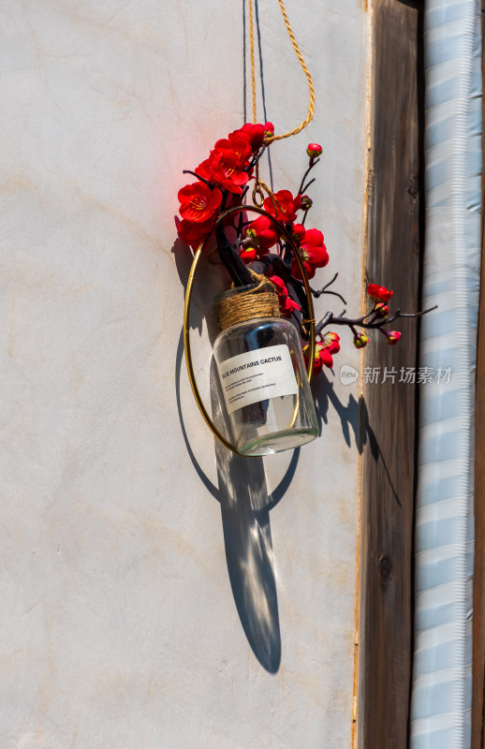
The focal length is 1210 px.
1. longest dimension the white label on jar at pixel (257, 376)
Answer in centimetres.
5.5 centimeters.
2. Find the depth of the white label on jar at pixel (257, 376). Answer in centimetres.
89.6 centimeters.
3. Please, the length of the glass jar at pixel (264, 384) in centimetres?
12.9 centimeters.
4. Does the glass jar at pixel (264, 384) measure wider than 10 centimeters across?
No.
